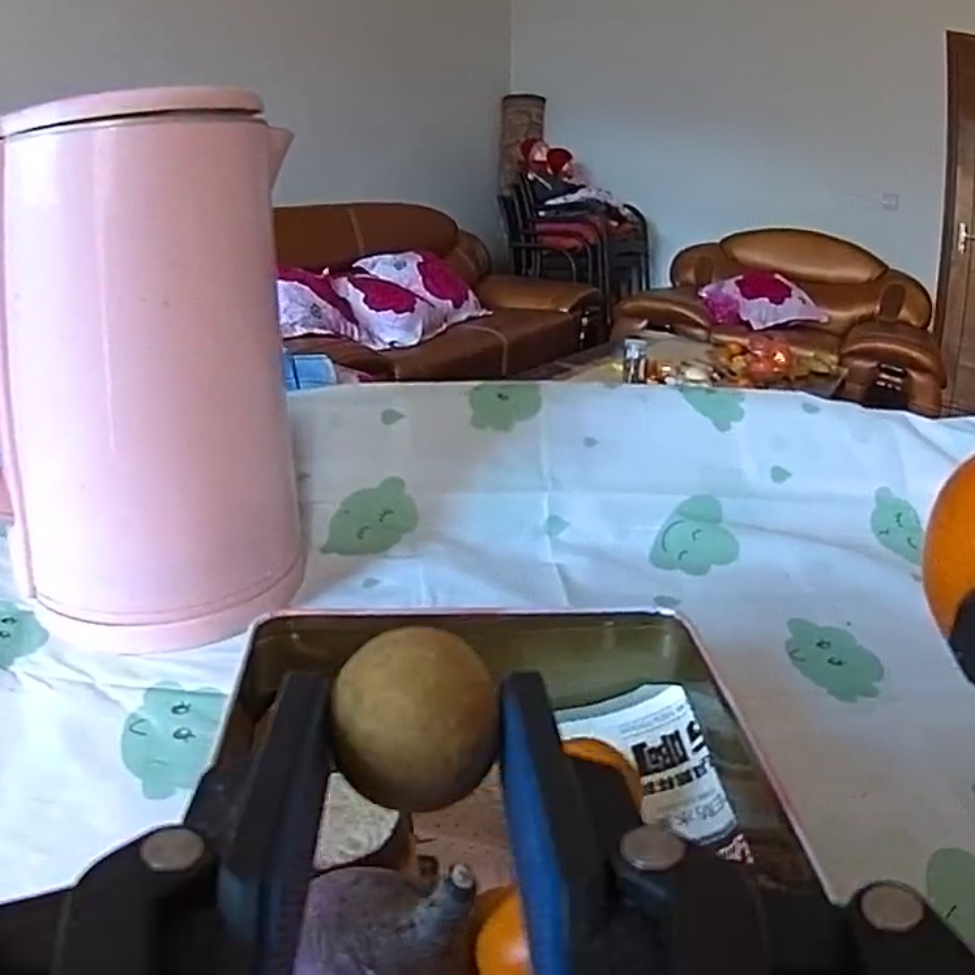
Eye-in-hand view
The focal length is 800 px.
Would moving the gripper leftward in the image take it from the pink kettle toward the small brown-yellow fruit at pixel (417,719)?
no
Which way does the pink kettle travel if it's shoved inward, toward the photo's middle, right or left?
right
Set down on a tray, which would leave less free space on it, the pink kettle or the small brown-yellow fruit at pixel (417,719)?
the pink kettle
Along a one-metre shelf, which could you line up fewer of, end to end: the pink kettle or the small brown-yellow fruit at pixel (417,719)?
the pink kettle
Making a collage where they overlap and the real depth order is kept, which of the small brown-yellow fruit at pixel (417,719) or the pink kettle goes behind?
the pink kettle
